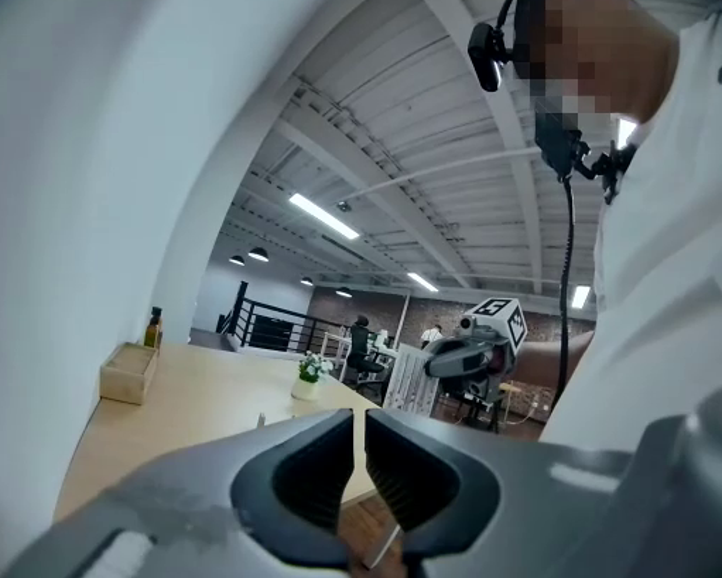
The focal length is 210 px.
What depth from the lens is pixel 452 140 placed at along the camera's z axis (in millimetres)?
1782

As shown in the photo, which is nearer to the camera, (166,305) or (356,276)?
(166,305)

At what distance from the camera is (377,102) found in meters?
1.61

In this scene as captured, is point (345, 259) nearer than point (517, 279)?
No

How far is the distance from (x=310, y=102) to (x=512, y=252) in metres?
3.58

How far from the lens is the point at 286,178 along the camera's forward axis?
295.5cm

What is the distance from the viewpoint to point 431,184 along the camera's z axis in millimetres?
2469

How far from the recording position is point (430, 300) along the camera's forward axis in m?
4.54

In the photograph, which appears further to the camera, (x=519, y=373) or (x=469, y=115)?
(x=469, y=115)

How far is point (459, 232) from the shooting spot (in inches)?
128.00

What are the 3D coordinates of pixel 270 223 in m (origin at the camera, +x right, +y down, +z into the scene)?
(-1.943, -1.423, 4.315)

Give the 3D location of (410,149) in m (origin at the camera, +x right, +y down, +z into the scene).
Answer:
(0.539, -1.505, 2.060)

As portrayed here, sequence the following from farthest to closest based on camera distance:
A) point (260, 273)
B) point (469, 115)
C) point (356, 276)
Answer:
point (356, 276) > point (260, 273) > point (469, 115)

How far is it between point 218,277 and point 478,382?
15.978ft

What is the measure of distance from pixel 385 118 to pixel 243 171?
55.94 inches

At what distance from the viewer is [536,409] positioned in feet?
10.38

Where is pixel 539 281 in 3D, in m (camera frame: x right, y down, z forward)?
(3.213, -0.152, 3.261)

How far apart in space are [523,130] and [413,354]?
6.984 feet

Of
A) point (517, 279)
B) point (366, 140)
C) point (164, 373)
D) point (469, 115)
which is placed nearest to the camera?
point (164, 373)

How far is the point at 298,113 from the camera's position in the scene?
1668 millimetres

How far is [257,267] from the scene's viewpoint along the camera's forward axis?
4291 millimetres

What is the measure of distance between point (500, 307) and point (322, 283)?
4.71 meters

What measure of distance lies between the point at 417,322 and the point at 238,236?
4300mm
